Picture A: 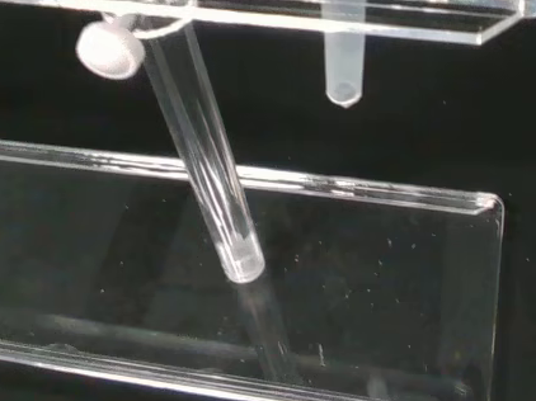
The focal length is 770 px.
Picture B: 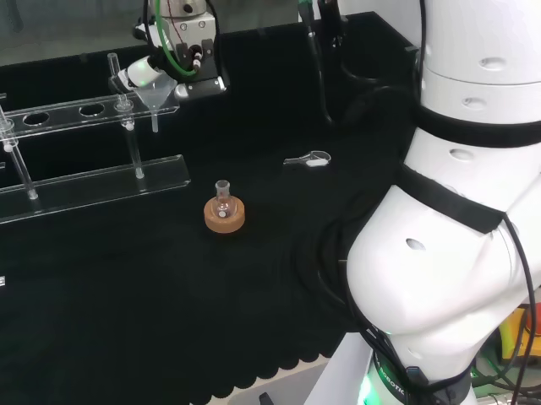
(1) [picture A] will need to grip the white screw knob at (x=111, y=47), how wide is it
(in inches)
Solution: I'd put it at 0.5 inches.
